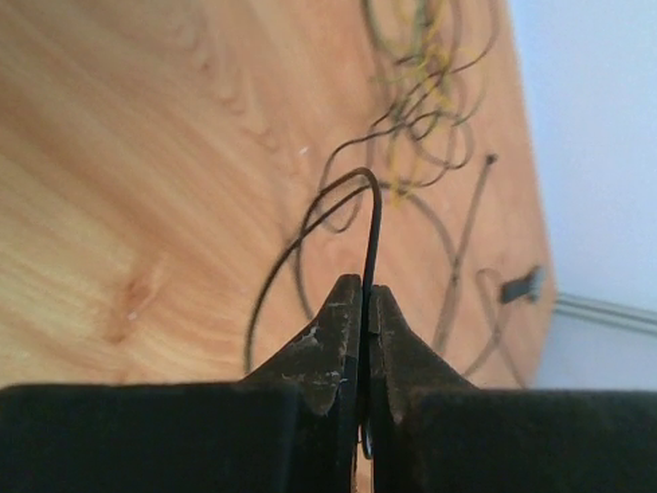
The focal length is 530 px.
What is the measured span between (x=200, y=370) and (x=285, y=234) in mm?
78

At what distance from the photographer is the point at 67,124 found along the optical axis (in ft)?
0.575

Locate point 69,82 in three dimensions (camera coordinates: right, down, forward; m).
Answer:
(-0.084, -0.053, 0.173)

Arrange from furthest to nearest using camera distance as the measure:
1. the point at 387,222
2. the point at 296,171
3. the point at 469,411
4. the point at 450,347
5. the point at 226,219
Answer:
1. the point at 450,347
2. the point at 387,222
3. the point at 296,171
4. the point at 226,219
5. the point at 469,411

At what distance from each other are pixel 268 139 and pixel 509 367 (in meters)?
0.588

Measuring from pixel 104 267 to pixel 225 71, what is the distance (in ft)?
0.309

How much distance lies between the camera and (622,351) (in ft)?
2.979

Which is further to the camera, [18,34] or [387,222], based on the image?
[387,222]

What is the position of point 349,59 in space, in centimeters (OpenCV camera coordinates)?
(1.2, -10.7, 29.5)

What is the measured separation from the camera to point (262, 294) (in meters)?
0.269

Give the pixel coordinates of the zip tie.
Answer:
[468, 227]

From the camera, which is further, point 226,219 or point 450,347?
point 450,347

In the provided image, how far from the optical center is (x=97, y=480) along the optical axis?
32 millimetres

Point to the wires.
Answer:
(372, 216)

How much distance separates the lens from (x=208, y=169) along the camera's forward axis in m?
0.226

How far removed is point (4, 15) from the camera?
0.509 feet

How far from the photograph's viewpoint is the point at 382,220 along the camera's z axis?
14.03 inches

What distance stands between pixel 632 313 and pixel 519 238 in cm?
42.1

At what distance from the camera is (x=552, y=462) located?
30 mm
